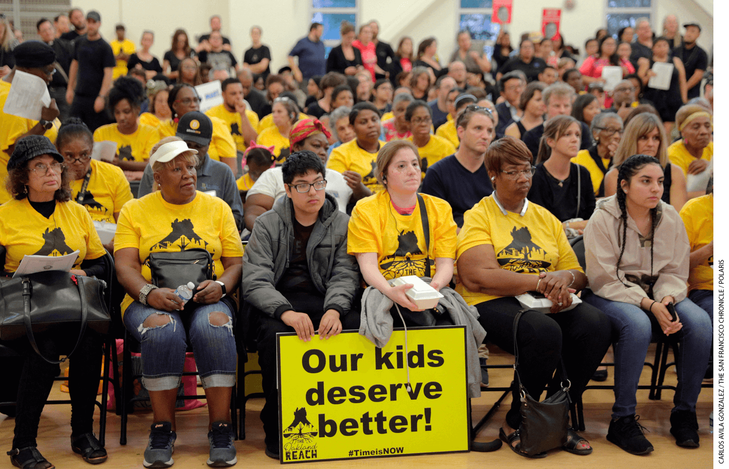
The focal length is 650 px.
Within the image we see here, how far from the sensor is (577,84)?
824 cm

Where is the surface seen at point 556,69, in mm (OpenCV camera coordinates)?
(2780, -2388, 9367)

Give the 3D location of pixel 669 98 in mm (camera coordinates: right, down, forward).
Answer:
(3945, -1759, 8352)

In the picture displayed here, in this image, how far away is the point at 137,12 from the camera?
11.6 m

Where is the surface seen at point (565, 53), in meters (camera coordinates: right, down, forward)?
(3.34, -3.00, 10.77)

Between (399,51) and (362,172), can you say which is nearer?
(362,172)

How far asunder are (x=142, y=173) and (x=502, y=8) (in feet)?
29.4

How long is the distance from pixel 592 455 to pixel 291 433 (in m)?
1.32

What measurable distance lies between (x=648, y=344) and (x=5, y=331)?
2.80 meters

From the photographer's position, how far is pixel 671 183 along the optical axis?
4.14 meters

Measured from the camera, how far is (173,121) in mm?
5039

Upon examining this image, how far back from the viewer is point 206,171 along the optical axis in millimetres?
3895

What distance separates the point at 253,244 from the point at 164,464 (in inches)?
40.2

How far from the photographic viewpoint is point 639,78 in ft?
28.5

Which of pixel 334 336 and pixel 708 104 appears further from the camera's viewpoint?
pixel 708 104

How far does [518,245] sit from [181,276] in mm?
1590

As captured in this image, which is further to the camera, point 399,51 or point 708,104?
point 399,51

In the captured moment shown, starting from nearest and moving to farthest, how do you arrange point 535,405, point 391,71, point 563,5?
point 535,405
point 391,71
point 563,5

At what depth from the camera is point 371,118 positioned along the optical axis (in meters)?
4.44

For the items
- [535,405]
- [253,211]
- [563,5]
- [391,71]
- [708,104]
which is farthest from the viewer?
[563,5]

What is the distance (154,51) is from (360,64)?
14.9 feet

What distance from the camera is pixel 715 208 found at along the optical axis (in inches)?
68.8

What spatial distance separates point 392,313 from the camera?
2.89 metres
